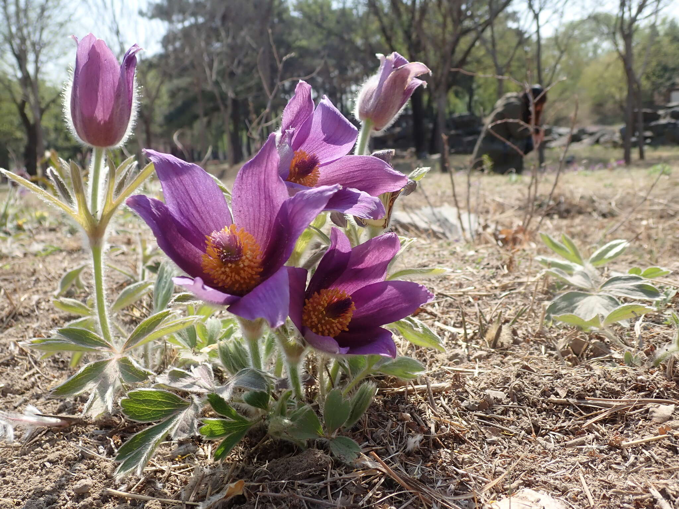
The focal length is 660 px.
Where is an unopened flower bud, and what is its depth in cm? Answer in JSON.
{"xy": [102, 93], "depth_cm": 21.3}
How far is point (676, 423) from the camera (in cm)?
22.5
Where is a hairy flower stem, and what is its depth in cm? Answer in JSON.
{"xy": [100, 287], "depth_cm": 24.2}
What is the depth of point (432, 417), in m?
0.24
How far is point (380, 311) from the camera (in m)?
0.20
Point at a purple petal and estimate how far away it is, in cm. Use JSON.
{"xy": [259, 195], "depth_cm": 18.8}
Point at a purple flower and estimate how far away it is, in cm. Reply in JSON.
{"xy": [231, 238], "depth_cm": 18.7}
